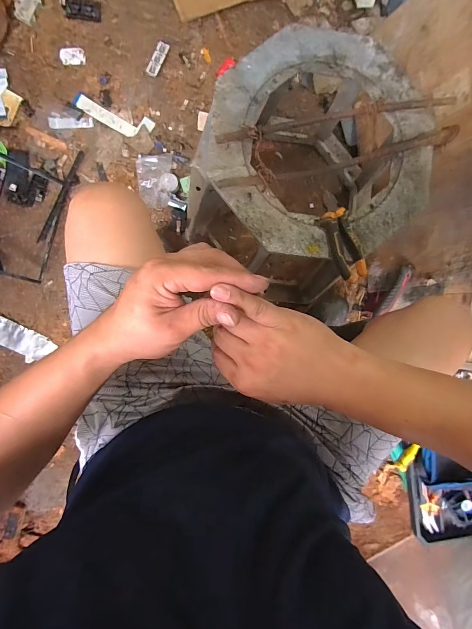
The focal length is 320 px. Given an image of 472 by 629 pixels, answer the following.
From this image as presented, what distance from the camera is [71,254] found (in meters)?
0.404

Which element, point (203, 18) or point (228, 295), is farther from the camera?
point (203, 18)

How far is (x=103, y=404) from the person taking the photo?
1.246 ft

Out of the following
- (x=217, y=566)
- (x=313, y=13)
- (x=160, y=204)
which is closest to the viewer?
(x=217, y=566)

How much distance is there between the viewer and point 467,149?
2.320 feet

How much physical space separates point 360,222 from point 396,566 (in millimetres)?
1020

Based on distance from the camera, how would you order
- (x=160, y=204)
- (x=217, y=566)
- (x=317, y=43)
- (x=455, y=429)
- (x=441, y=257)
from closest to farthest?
1. (x=217, y=566)
2. (x=455, y=429)
3. (x=317, y=43)
4. (x=441, y=257)
5. (x=160, y=204)

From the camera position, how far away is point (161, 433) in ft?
1.130

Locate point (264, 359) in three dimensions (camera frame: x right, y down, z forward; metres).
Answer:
(0.022, 0.034, 0.244)

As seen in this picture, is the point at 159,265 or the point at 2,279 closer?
the point at 159,265

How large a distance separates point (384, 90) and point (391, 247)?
40.2 cm

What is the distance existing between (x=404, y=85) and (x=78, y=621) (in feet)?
2.601

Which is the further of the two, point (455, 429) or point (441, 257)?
point (441, 257)

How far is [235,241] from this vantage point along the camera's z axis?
0.903m

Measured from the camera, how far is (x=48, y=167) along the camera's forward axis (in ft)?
2.723

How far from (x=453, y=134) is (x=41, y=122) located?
94.6cm

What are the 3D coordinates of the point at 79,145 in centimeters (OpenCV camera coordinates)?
(-41.5, -45.0, 84.8)

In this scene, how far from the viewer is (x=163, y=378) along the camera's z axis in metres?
0.410

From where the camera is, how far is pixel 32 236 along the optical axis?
0.814 meters

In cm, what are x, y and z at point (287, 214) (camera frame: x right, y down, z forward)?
(8.8, -17.2, 54.9)

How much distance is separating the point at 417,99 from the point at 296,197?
0.396m

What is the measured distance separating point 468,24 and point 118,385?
102.7 cm

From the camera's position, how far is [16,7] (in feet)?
2.656
